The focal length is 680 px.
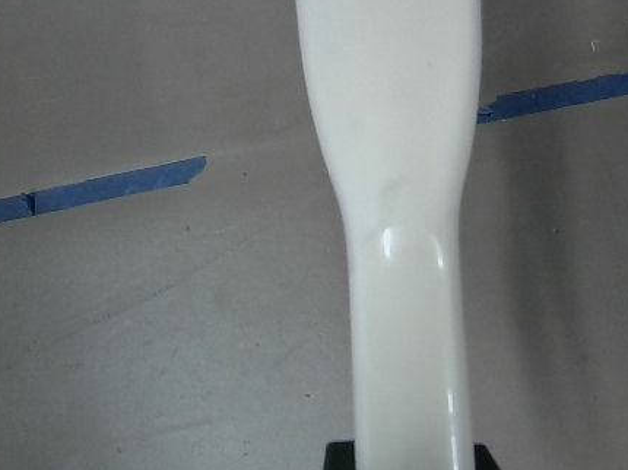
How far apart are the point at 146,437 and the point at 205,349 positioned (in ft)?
0.148

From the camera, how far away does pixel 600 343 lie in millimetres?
275

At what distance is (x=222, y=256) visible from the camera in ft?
0.959

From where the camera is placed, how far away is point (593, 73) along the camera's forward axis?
0.278m

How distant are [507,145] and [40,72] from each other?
203 millimetres

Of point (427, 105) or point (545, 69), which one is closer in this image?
point (427, 105)

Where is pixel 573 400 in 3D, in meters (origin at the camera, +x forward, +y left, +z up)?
(0.276, -0.108, -0.069)

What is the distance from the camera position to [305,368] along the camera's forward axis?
288mm

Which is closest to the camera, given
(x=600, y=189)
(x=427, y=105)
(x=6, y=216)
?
(x=427, y=105)

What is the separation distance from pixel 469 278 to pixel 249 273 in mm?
93

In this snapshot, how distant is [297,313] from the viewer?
289 mm

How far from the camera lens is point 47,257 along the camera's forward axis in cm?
30.0

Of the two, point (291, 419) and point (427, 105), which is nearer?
point (427, 105)

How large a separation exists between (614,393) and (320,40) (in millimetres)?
212

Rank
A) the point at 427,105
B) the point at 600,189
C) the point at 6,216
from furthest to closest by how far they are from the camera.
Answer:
the point at 6,216, the point at 600,189, the point at 427,105

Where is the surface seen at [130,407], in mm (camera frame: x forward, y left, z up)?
(295, 78, -74)

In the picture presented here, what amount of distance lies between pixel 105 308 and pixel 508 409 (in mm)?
176

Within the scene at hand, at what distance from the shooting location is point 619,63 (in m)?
0.277

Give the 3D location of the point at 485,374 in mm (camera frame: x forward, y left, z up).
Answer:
(280, -72, -58)

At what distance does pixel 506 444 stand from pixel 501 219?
94 mm

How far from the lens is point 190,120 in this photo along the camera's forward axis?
0.295 meters

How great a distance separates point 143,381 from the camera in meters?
0.295

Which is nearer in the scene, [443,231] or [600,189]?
[443,231]
